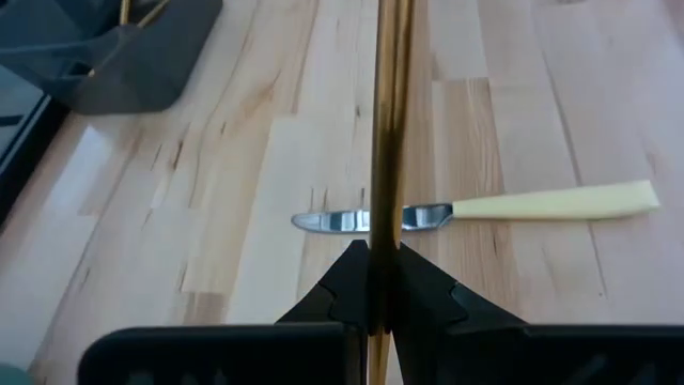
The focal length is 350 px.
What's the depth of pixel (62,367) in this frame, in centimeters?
22.0
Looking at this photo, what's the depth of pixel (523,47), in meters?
0.277
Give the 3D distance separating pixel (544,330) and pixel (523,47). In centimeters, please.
30.3
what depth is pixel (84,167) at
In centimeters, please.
30.4
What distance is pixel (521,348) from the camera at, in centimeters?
3.6
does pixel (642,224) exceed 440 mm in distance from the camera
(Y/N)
N.
